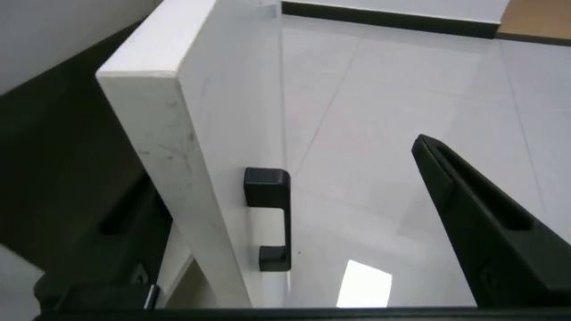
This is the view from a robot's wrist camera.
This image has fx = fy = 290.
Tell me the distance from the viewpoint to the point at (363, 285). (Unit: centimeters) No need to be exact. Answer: 69
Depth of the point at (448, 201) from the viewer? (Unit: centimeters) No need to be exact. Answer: 10
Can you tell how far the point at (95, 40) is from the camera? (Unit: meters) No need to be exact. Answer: 0.22
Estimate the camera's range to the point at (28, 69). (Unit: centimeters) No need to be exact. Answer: 18
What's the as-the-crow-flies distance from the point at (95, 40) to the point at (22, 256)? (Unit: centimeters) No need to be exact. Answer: 17
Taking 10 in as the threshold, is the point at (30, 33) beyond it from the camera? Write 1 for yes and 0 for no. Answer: 0
